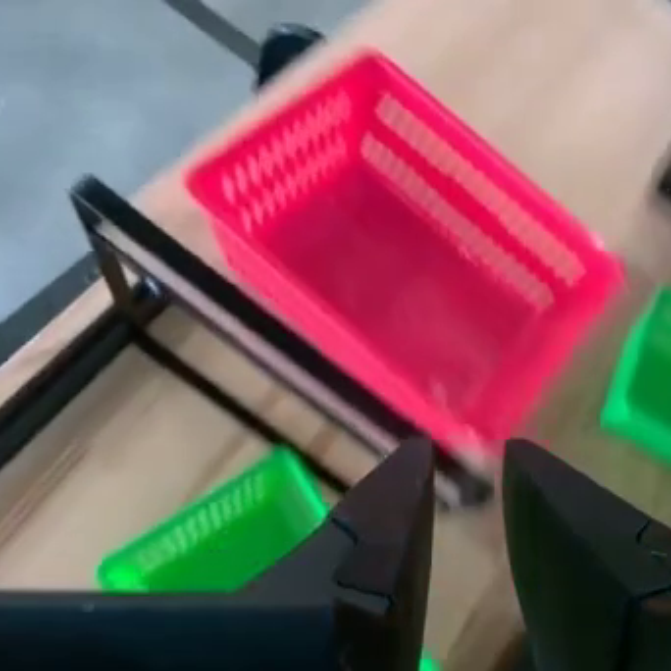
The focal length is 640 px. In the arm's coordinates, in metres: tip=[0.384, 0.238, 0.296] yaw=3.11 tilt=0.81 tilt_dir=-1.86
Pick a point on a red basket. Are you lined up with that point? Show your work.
Red basket: pixel (405, 248)
Spot straight below the gripper: (307, 594)
Error right in the picture ≈ 0.023 m
Error up in the picture ≈ 0.152 m
Picture right, in the arm's axes = (cos(yaw), sin(yaw)) = (cos(3.11), sin(3.11)) = (-1.000, 0.032)
Picture up, in the arm's axes = (-sin(yaw), cos(yaw)) = (-0.032, -1.000)
Move = error right × picture right + error up × picture up = 0.023 × (-1.000, 0.032) + 0.152 × (-0.032, -1.000) = (-0.028, -0.151) m
Goal = tip + move = (0.384, 0.238) + (-0.028, -0.151) = (0.356, 0.087) m
Distance to move = √((-0.028)² + (-0.151)²) = 0.154 m
Lined up (within 0.02 m)? 0.154 ≥ 0.02, so no
